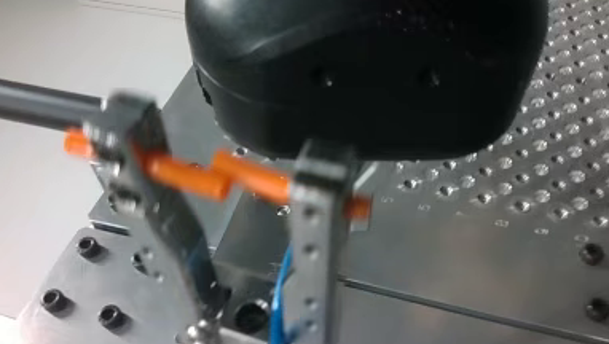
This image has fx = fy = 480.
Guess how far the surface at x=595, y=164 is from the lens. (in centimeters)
28.1
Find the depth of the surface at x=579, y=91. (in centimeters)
32.3
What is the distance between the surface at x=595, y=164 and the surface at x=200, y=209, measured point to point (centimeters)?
22.7
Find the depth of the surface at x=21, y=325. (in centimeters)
21.8
